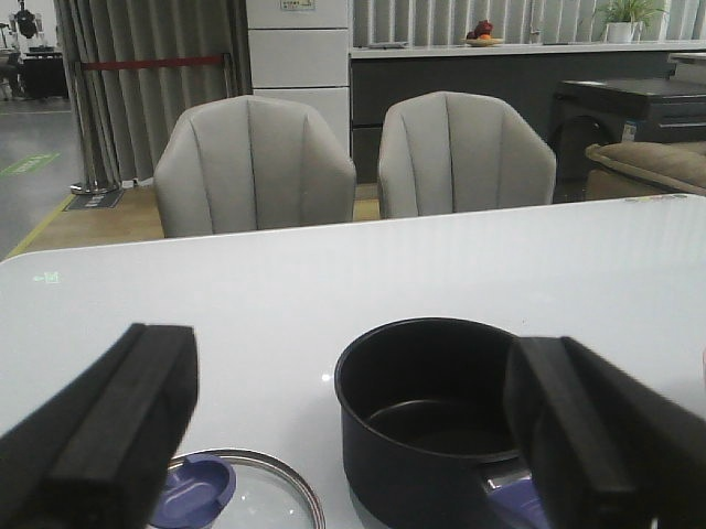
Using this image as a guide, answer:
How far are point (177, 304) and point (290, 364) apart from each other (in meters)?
0.212

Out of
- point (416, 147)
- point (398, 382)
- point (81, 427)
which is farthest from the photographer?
point (416, 147)

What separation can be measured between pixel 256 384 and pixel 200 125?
3.187 ft

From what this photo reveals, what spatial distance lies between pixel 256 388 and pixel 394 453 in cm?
22.8

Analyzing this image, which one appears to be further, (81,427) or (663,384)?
(663,384)

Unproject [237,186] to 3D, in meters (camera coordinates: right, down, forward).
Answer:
(-0.305, -0.139, 1.417)

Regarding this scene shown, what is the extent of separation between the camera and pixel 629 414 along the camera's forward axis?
0.079 meters

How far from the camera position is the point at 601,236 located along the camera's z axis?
2.998 feet

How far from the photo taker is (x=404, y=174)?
4.616ft

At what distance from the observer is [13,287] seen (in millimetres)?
751

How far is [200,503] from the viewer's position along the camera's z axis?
350 mm

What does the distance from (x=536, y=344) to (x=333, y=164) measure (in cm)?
129.1

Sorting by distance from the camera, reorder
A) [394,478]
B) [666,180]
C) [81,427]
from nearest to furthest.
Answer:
[81,427] < [394,478] < [666,180]

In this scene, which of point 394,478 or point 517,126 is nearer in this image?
point 394,478

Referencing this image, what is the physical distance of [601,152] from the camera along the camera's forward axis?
6.355 ft

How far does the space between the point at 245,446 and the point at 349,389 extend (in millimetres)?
105

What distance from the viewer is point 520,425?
0.100 m

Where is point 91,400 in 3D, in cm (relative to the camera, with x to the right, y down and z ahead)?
(-4.0, 2.5, 8.3)

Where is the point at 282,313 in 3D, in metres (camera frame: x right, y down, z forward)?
(-0.089, 0.093, 0.680)

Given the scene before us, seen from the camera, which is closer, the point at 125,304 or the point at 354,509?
the point at 354,509

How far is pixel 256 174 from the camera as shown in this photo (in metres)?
1.439

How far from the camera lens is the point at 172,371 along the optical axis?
0.094 m

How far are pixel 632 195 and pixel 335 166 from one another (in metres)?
1.063
